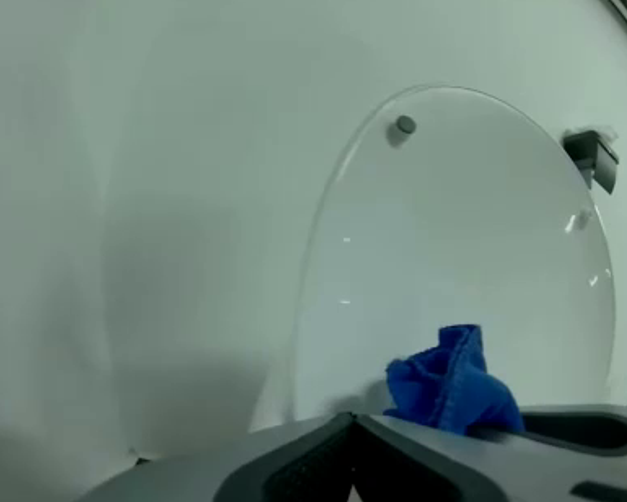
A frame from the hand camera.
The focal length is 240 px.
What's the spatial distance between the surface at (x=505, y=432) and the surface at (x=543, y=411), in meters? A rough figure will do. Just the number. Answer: 0.03
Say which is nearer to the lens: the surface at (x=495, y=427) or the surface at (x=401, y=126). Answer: surface at (x=495, y=427)
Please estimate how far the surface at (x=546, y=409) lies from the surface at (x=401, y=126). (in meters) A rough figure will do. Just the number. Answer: 0.21
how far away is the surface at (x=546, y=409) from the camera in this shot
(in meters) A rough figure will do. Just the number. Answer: 0.08
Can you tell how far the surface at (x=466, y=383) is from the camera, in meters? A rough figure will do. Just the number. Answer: 0.09
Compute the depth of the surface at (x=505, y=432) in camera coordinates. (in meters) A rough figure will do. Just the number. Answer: 0.08
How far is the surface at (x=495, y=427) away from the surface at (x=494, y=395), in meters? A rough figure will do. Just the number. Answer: 0.02
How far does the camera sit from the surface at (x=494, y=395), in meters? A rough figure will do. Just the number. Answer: 0.08
